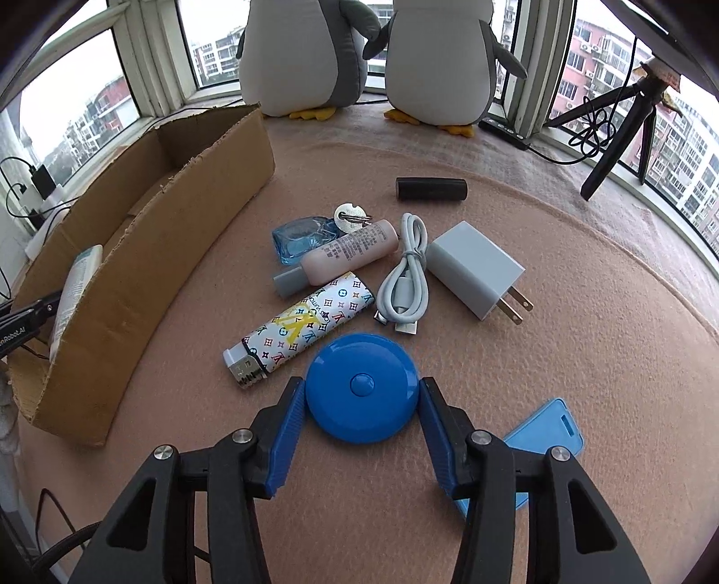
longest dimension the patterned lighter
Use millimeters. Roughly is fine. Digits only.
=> 80
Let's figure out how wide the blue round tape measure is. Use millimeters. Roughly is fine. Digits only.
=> 47
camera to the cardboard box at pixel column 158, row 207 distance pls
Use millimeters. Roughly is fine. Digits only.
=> 109
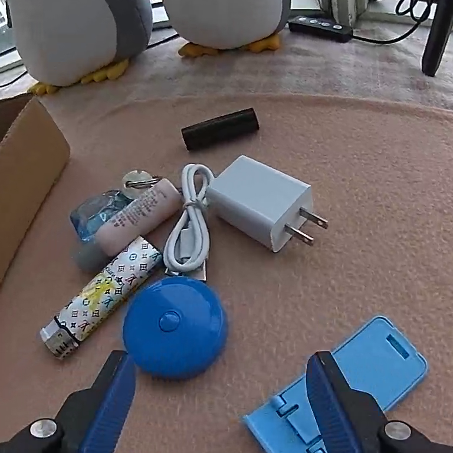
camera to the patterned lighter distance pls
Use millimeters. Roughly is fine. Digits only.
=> 193
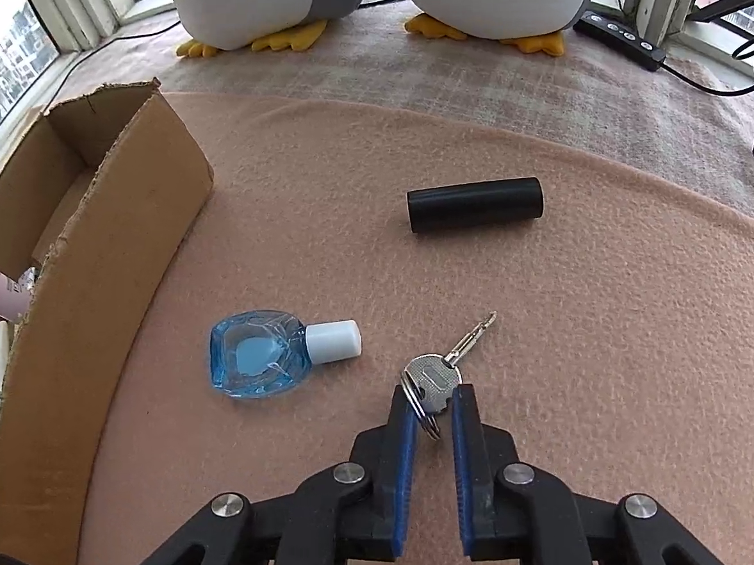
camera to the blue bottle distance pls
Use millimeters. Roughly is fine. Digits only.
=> 126
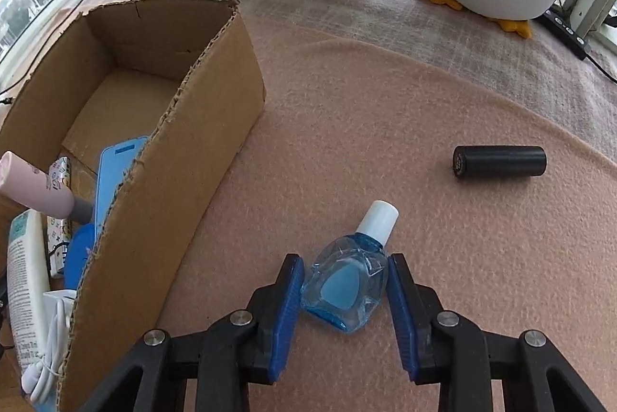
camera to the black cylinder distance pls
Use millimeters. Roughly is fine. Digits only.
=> 130
